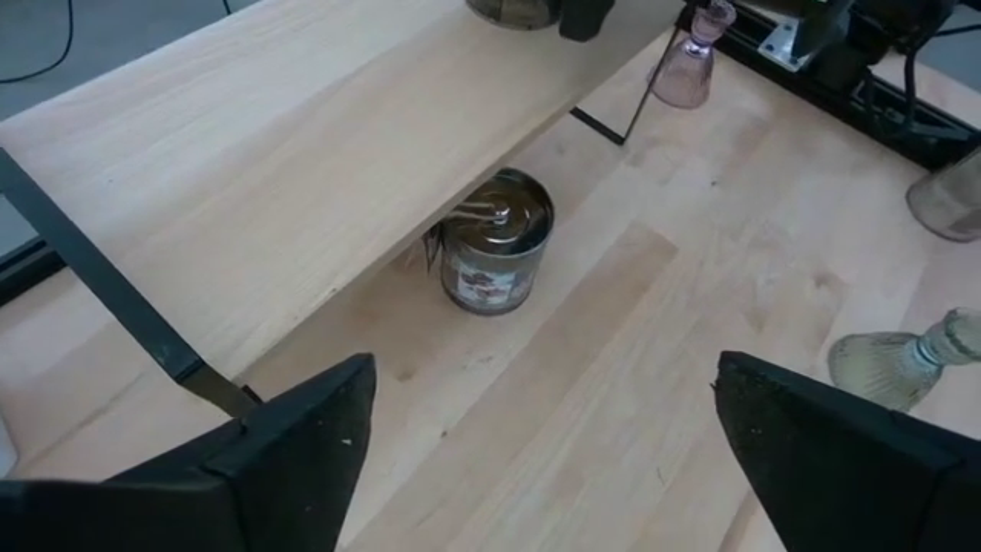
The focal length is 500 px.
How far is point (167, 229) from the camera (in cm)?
23.7
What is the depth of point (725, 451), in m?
0.362
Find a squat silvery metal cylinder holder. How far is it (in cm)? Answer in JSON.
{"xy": [498, 224], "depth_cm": 33.0}
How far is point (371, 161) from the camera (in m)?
0.269
